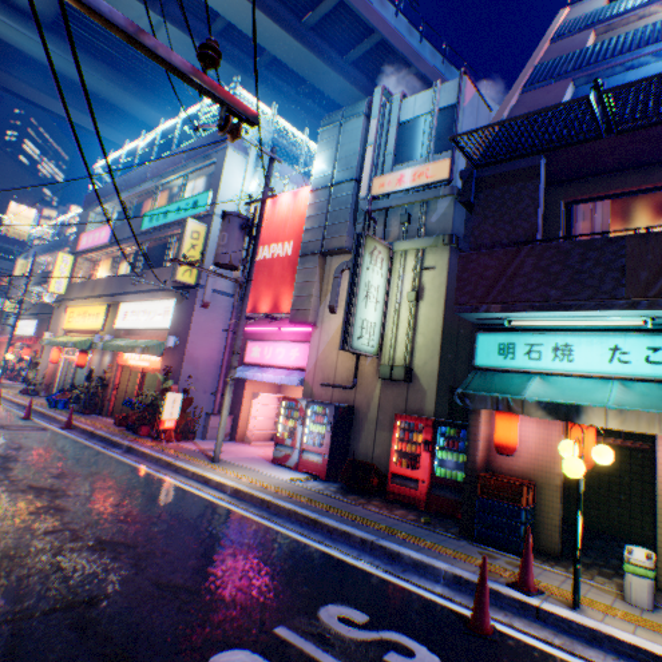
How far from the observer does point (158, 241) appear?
2113 cm

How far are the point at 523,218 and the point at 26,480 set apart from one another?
37.1 ft

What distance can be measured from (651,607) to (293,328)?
12.6m

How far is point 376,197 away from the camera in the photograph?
13621mm

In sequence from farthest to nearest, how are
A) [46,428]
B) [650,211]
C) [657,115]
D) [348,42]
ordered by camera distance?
[348,42] > [46,428] > [650,211] > [657,115]

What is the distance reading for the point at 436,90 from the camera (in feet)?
43.5

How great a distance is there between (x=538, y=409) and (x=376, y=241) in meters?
6.90

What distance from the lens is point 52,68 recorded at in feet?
14.5

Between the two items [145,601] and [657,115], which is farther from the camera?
[657,115]

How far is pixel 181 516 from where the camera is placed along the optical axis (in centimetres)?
830

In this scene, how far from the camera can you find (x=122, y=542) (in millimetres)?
6832

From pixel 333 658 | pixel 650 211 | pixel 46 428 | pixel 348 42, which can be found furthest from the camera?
pixel 348 42

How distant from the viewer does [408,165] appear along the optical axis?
529 inches

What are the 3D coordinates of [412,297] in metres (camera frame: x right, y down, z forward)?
(2.38, -0.98, 12.16)

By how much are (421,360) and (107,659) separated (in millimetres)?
9109

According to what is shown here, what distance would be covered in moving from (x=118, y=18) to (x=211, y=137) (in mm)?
18368

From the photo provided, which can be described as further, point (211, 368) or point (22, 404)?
point (22, 404)

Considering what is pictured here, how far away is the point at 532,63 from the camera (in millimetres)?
11316

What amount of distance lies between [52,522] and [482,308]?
8050mm

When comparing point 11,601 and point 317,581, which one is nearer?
point 11,601

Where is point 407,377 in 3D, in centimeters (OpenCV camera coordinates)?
(213, 126, 1170)

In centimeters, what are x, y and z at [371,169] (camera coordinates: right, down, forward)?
(138, -545, 1405)

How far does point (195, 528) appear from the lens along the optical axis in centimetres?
775
